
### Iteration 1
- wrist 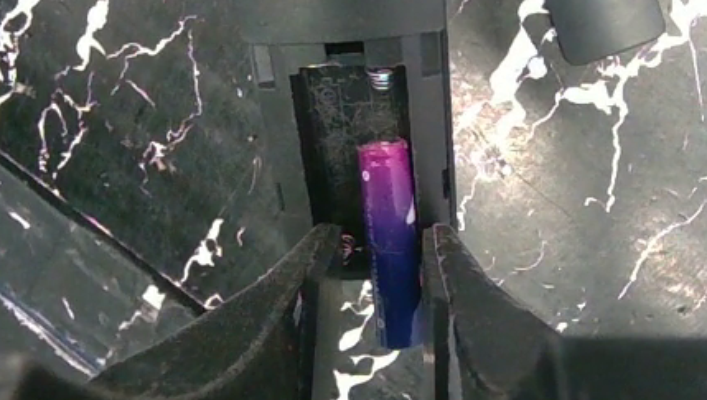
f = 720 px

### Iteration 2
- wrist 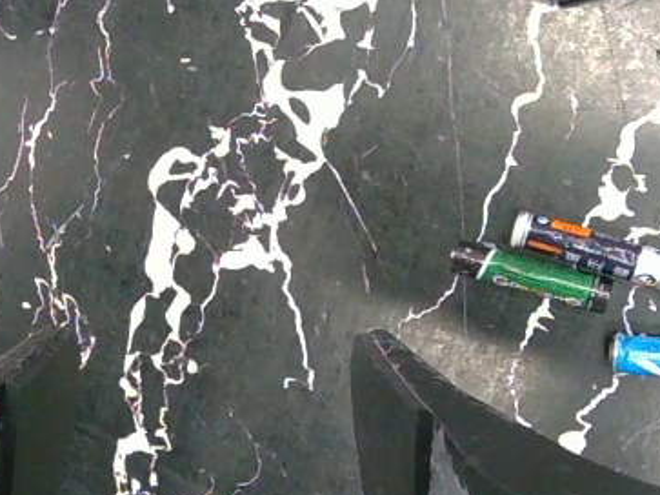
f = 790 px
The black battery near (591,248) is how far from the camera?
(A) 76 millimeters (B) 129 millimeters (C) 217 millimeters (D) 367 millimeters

C

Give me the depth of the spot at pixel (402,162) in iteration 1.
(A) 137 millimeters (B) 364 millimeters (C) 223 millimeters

A

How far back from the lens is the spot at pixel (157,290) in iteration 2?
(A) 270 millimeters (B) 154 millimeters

A

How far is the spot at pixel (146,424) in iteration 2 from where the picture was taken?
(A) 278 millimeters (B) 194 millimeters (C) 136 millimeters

A

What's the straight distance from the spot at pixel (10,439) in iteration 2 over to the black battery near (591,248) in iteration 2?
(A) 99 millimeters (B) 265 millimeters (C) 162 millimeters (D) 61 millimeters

C

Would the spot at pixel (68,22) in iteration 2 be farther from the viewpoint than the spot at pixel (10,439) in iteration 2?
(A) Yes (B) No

A

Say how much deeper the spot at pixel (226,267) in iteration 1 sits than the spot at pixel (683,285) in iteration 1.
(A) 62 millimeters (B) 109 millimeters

A

